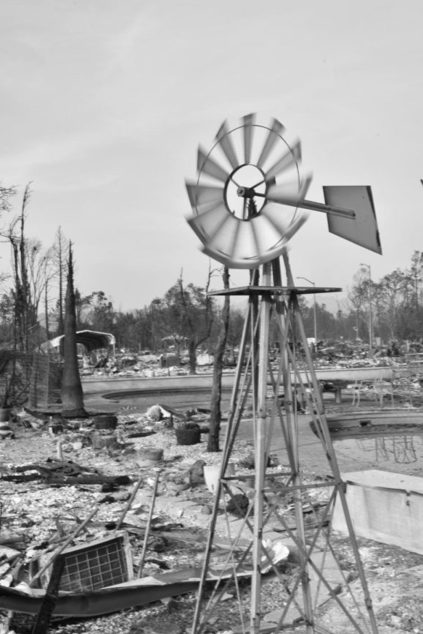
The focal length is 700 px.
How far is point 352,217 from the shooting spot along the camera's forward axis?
4.36 m

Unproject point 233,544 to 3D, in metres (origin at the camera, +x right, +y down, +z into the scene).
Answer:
(0.13, 1.35, 4.11)

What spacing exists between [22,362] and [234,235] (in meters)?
16.3

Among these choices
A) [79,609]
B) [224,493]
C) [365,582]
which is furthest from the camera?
[224,493]

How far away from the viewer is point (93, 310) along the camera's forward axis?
58.5 meters

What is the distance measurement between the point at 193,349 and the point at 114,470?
22.8 meters

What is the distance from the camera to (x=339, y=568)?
4147mm

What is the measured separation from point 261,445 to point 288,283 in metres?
1.01

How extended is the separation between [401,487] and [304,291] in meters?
3.24

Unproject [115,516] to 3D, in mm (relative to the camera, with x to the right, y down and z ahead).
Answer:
(-1088, 2271, 7905)

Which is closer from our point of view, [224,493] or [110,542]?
[110,542]

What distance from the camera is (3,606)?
4.54 metres

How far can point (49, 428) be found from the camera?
1507 centimetres

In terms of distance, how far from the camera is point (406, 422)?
16.5m

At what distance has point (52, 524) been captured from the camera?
7470 millimetres

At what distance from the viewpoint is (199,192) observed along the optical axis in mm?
4304

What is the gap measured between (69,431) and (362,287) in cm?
5229

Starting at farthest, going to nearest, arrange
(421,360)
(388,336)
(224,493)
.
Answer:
1. (388,336)
2. (421,360)
3. (224,493)

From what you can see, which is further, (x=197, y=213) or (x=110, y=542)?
(x=110, y=542)

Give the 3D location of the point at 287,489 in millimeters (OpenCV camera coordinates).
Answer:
(443, 1001, 4039)

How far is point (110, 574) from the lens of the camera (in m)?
5.40

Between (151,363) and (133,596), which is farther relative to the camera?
(151,363)

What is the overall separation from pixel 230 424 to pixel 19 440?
10.8 m
